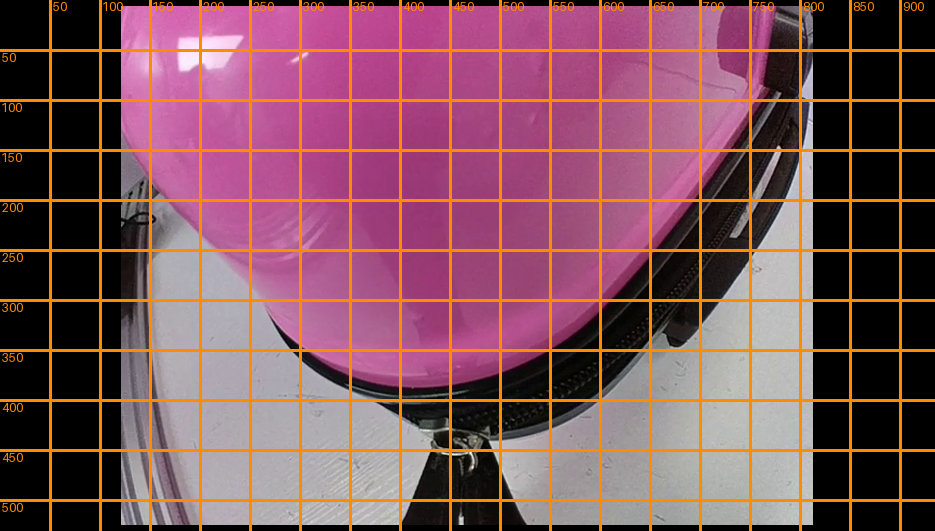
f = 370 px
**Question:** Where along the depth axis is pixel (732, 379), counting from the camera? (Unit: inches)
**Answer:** 6.7 inches

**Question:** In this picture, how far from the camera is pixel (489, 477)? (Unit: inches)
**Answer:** 2.8 inches

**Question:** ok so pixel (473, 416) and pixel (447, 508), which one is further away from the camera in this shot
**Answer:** pixel (473, 416)

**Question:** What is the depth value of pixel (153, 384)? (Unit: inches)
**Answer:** 9.8 inches

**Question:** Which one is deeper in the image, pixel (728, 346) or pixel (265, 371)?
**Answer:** pixel (265, 371)

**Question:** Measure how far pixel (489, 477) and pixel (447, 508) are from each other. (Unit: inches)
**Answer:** 0.5 inches

